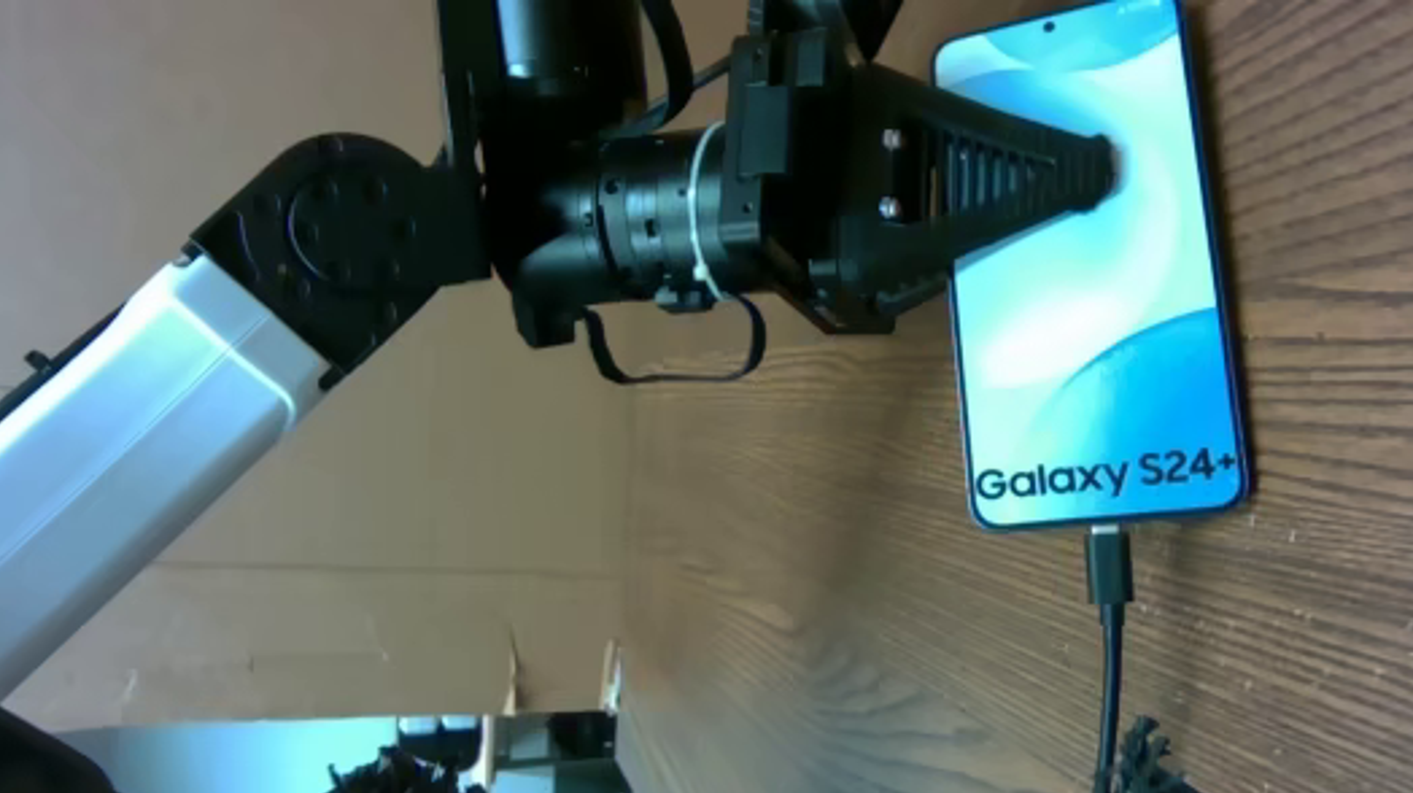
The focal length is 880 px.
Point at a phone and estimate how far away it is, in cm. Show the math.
Pixel: (1101, 405)
Edges: (953, 280), (1215, 250)
Apparent size = √((1215 − 953)² + (280 − 250)²) = 264 px
Actual size ≈ 7.3 cm
Distance = focal length × actual size / apparent size = 880 × 7.3 / 264 = 24.3 cm
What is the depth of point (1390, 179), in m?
0.209
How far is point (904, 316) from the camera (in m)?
0.421
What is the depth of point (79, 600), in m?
0.264
